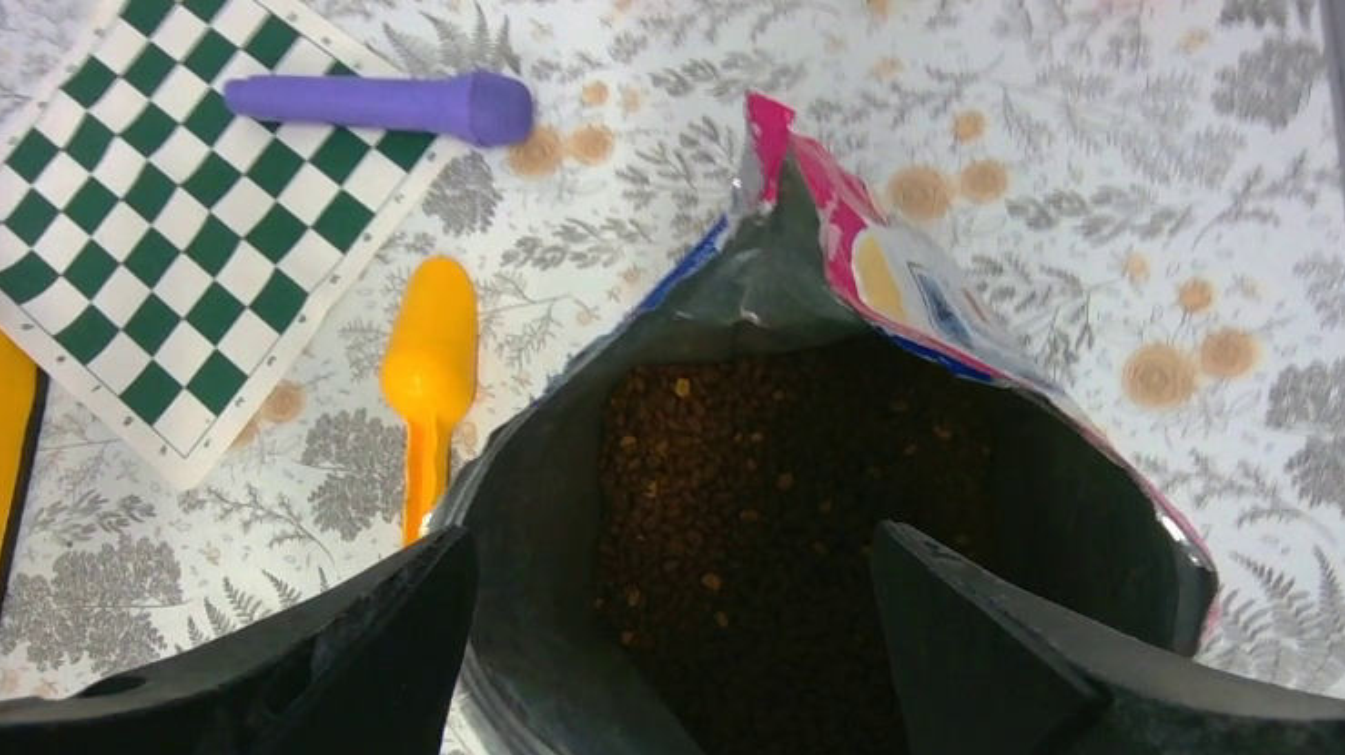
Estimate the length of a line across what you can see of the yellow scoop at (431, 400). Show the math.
Actual size: about 5.2 cm
Opposite edges: (386, 397), (470, 403)
Apparent size = sqrt((470 - 386)^2 + (403 - 397)^2) = 84 px
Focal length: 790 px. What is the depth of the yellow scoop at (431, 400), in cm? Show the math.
Depth = focal length * actual size / apparent size = 790 * 5.2 / 84 = 48.9 cm
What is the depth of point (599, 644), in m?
0.345
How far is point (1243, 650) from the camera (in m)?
0.439
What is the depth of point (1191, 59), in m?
0.488
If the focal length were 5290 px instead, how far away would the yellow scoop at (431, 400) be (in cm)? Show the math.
Depth = focal length * actual size / apparent size = 5290 * 5.2 / 84 = 327.5 cm
